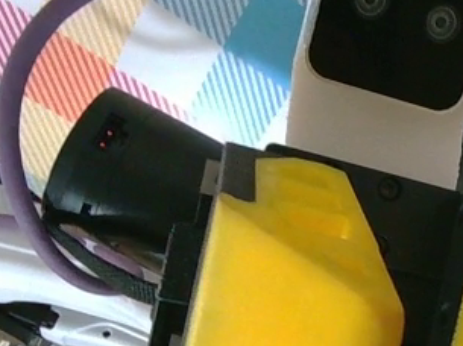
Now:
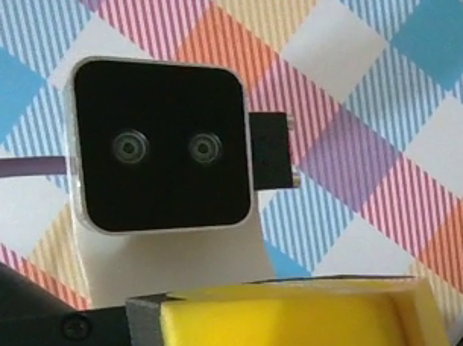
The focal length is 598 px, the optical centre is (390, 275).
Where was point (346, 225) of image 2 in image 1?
out of view
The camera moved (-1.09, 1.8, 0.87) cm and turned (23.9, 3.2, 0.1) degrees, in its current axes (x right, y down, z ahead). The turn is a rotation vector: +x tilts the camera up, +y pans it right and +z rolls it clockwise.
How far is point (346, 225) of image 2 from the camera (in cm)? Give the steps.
Match in image 1: out of view, so can't triangulate
Depth by eye: about 69.1 cm
